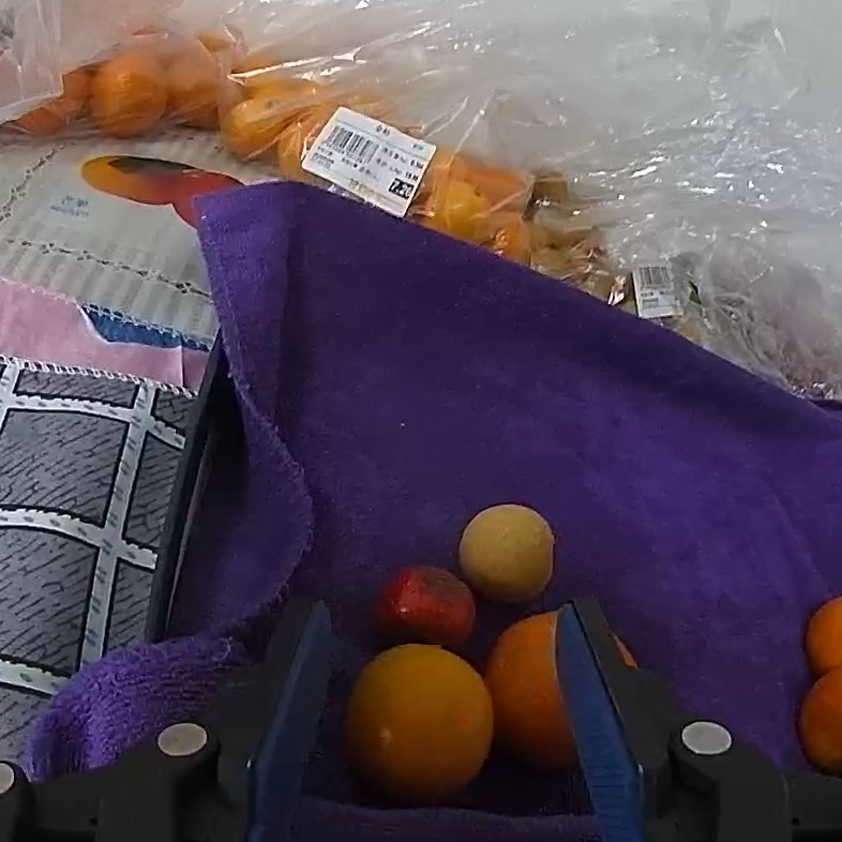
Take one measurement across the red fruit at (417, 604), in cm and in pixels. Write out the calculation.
Actual size ≈ 2.3 cm
Edge pixels: (378, 600), (474, 610)
Size in the image = sqrt((474 - 378)^2 + (610 - 600)^2) = 97 px
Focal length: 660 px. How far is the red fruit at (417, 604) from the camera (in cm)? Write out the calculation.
Distance from the camera = focal length * actual size / size in the image = 660 * 2.3 / 97 = 15.6 cm
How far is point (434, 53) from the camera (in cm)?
27.2
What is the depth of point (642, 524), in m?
0.24
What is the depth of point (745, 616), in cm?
22.8
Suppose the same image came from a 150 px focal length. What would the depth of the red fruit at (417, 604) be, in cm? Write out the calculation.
Distance from the camera = focal length * actual size / size in the image = 150 * 2.3 / 97 = 3.6 cm
